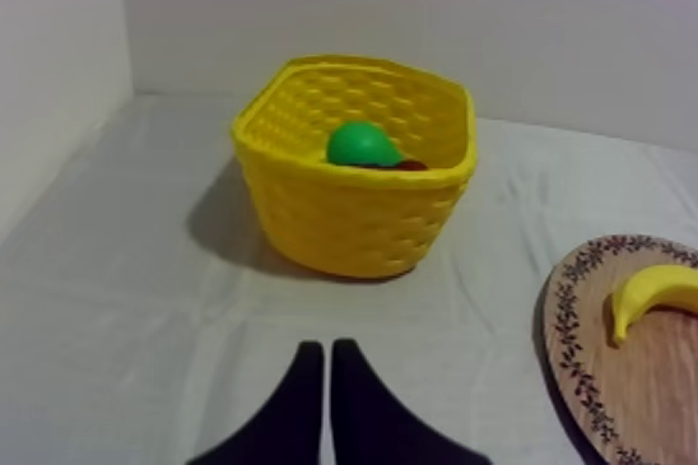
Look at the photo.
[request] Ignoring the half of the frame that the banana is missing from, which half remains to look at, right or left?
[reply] right
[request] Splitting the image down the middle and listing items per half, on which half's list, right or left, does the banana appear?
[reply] right
